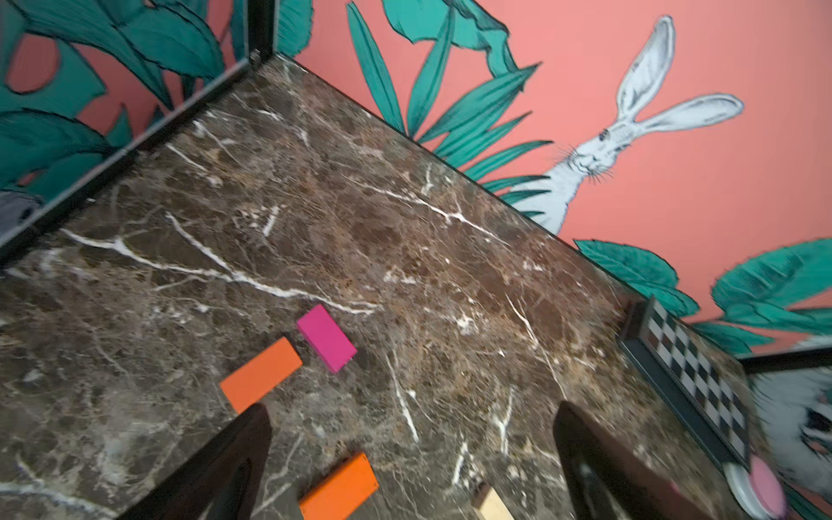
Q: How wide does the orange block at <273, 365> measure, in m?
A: 0.030m.
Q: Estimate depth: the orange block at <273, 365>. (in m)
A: 0.259m.
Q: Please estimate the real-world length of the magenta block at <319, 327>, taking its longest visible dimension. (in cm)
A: 6.0cm.
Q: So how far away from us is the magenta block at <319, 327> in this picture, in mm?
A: 290mm.
